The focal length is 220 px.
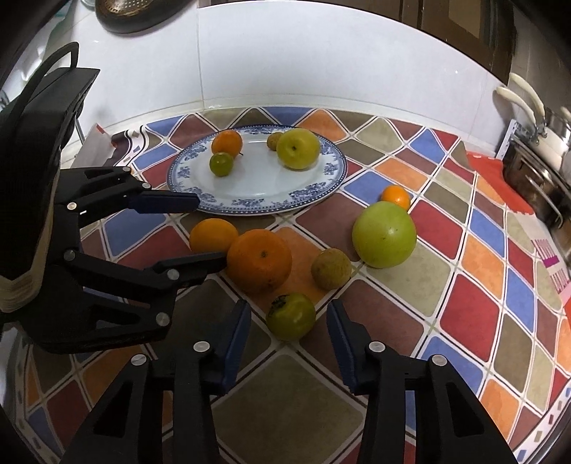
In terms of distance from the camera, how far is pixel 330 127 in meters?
0.325

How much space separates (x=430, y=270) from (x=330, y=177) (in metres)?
0.138

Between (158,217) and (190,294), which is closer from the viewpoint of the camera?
(190,294)

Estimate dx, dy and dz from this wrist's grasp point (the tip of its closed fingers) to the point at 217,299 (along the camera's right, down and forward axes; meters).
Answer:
(-0.051, 0.001, 0.014)

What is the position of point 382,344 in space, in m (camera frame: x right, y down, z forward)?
(0.036, 0.039, 0.074)

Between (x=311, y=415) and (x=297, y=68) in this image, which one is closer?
(x=311, y=415)

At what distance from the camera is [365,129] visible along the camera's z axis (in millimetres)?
326

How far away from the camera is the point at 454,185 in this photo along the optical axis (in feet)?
0.880

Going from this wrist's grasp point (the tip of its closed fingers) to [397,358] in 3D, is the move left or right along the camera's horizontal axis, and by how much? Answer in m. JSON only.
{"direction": "right", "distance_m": 0.038}

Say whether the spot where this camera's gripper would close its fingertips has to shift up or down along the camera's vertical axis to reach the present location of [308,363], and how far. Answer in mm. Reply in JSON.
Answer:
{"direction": "down", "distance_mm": 34}

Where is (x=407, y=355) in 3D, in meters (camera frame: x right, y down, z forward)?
(0.080, 0.074, 0.119)

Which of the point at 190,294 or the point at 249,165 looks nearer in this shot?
the point at 190,294

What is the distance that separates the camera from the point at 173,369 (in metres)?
0.064

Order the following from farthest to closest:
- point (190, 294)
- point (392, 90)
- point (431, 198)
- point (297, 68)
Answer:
point (392, 90)
point (297, 68)
point (431, 198)
point (190, 294)

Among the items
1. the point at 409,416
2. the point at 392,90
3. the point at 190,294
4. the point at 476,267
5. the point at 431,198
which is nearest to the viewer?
the point at 409,416

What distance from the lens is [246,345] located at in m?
0.125

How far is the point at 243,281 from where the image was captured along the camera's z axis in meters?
0.130

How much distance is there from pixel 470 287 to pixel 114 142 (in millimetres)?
587

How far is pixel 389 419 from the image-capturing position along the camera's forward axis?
0.041m

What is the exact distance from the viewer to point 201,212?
0.200 metres

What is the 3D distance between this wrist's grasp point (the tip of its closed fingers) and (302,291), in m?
0.024

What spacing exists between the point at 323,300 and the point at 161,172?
26.4 centimetres

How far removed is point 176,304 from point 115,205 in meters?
0.082

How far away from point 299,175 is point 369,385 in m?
0.217

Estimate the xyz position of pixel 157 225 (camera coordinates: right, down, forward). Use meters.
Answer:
(-0.127, -0.019, 0.186)

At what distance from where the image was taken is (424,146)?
332 mm

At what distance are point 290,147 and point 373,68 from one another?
0.255 metres
